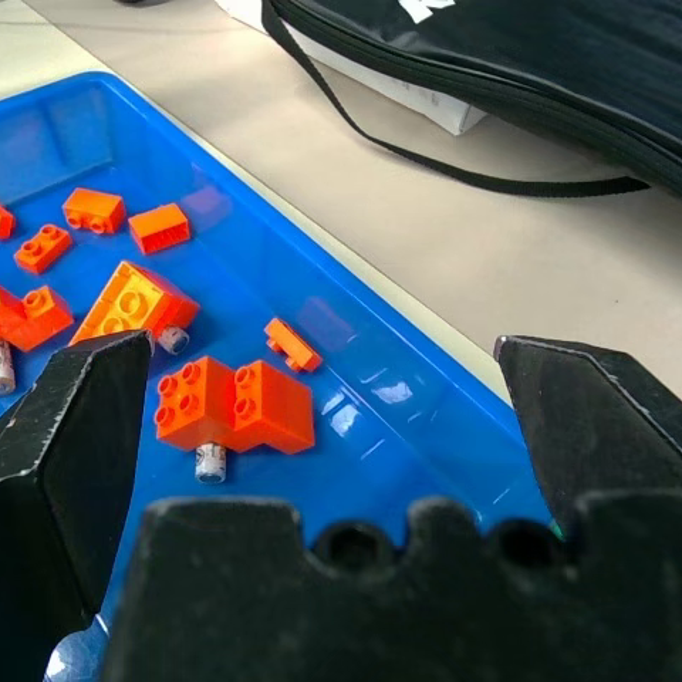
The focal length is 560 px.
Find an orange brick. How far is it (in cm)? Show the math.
Location: (46, 247)
Edges: (24, 267), (62, 229)
Apparent size = sqrt((62 - 24)^2 + (267 - 229)^2) = 54 px
Real size: about 3.0 cm
Depth = focal length * real size / apparent size = 560 * 3.0 / 54 = 31.1 cm
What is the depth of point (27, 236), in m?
0.309
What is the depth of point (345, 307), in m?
0.228
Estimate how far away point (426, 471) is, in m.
0.230
